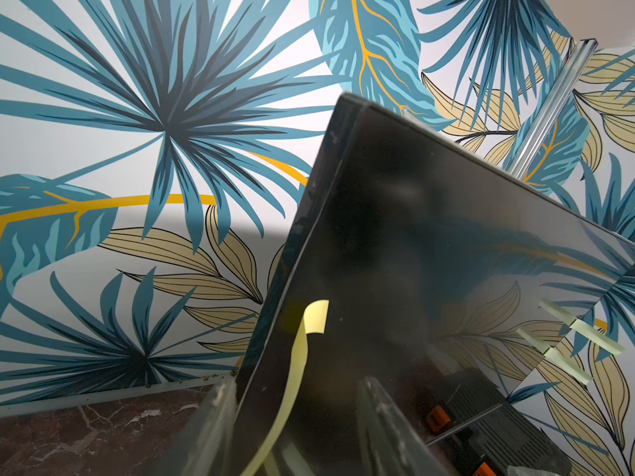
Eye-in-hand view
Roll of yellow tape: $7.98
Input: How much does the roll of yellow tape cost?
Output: The roll of yellow tape costs $7.98.
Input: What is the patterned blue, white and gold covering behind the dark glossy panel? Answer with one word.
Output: Wallpaper
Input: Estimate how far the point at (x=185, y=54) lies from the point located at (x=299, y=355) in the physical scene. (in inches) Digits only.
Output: 15.8
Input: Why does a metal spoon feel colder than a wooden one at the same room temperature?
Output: Metal conducts heat away from your hand faster than wood does.
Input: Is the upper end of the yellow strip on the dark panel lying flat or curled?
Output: The upper end of the yellow strip is curled.
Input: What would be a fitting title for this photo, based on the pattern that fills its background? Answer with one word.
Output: Leaves
